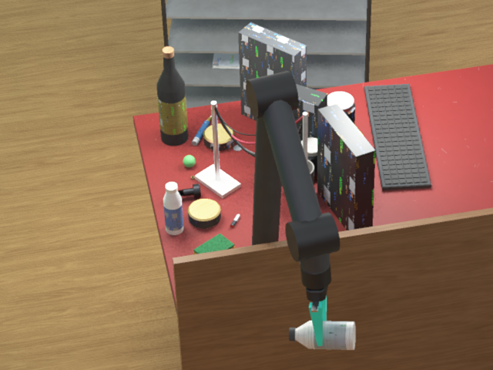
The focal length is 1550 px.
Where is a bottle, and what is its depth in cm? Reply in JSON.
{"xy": [172, 102], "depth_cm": 416.0}
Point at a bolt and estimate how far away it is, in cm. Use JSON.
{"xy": [191, 191], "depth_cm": 408.2}
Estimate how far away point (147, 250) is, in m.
5.195
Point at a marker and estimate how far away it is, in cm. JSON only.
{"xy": [201, 132], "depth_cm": 427.8}
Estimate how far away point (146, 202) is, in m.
5.375
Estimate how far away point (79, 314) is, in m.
4.984
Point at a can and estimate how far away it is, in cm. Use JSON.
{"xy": [222, 138], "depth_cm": 422.7}
